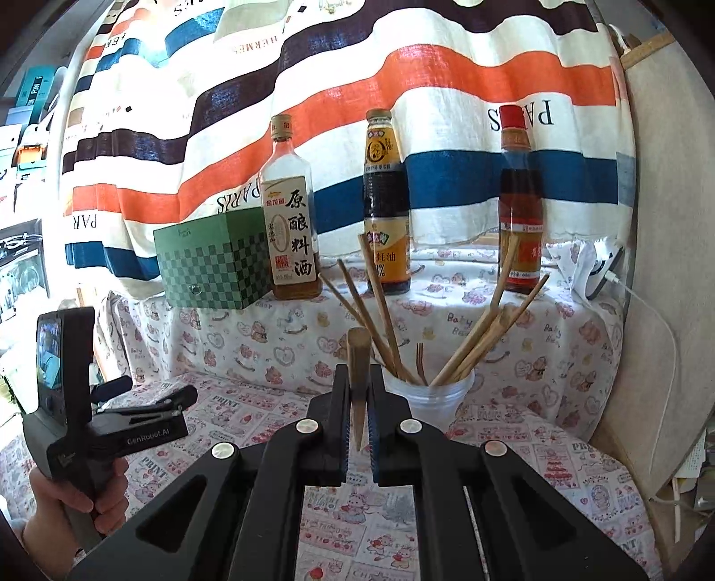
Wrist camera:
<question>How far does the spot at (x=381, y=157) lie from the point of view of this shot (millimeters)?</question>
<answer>301 millimeters</answer>
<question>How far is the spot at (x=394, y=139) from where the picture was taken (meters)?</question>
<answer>0.299 meters</answer>
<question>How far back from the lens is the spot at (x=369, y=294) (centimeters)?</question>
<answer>36.1 centimeters</answer>
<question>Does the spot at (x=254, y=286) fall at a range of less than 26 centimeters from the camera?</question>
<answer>nope</answer>
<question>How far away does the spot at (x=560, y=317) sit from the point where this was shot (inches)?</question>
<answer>10.7 inches</answer>
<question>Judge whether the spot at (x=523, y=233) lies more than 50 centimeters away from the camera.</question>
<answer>nope</answer>
